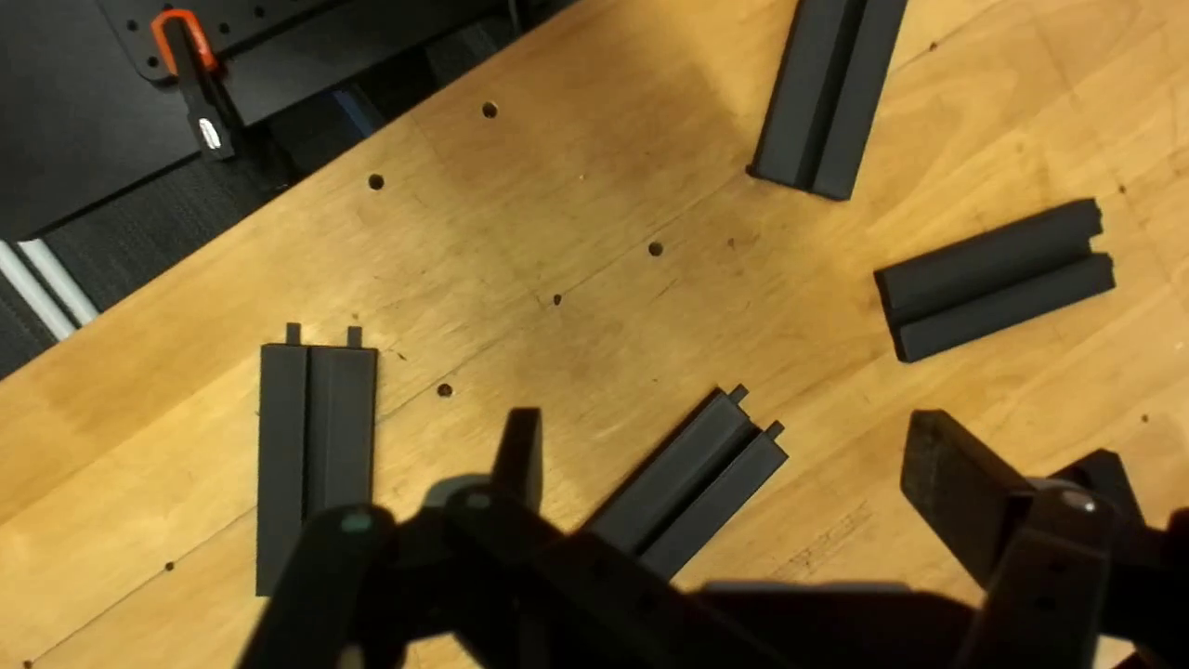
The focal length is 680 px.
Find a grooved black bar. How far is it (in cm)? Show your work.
Position in the image: (282, 359)
Opposite edges: (258, 469), (303, 471)
Apparent span = √((303 − 258)² + (471 − 469)²) = 45 px
True span ≈ 2.6 cm
Distance = focal length × true span ÷ apparent span = 680 × 2.6 ÷ 45 = 39.3 cm
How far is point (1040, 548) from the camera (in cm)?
9.5
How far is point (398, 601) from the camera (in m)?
0.109
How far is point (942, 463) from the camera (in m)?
0.144
